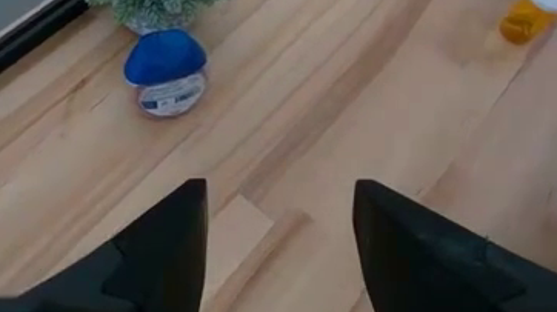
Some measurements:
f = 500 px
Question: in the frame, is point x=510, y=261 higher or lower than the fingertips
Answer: Lower.

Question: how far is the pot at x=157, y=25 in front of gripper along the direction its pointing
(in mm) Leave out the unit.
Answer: 357

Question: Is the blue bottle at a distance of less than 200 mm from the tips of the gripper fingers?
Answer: No.

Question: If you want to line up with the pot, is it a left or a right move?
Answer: left

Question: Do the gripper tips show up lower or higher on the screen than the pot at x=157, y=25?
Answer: Lower.

